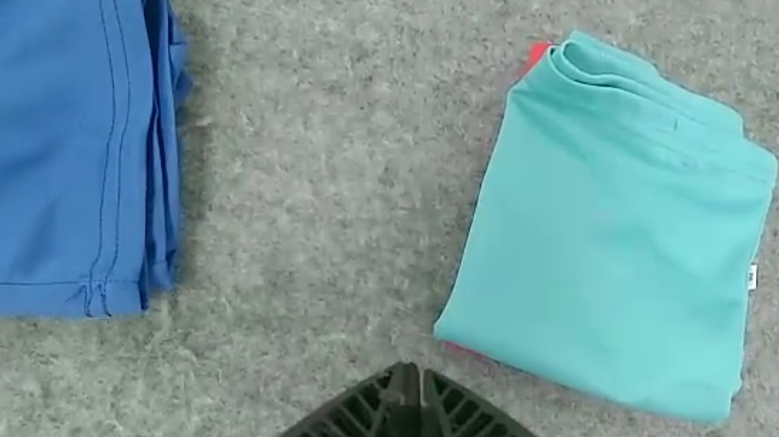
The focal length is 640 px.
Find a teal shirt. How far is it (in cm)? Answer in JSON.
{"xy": [625, 197], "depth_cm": 31.1}
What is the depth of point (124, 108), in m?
0.270
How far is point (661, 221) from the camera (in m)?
0.312
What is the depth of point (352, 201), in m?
0.313
